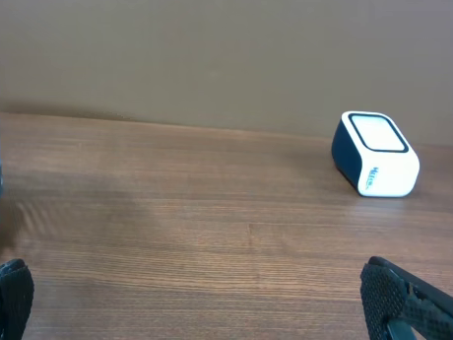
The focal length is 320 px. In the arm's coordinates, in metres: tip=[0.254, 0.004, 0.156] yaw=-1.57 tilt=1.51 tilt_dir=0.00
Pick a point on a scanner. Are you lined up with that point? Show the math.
Scanner: pixel (375, 155)
Spot straight below the gripper: below the picture
Error right in the picture ≈ 0.257 m
Error up in the picture ≈ 0.327 m
Picture right, in the arm's axes = (cos(yaw), sin(yaw)) = (cos(-1.57), sin(-1.57)) = (0.001, -1.000)
Picture up, in the arm's axes = (-sin(yaw), cos(yaw)) = (1.000, 0.001)
Move = error right × picture right + error up × picture up = 0.257 × (0.001, -1.000) + 0.327 × (1.000, 0.001) = (0.327, -0.257) m
Goal = tip + move = (0.254, 0.004) + (0.327, -0.257) = (0.581, -0.253) m
Length of the move = √(0.327² + (-0.257)²) = 0.416 m
Lined up (within 0.02 m)? 0.416 ≥ 0.02, so no
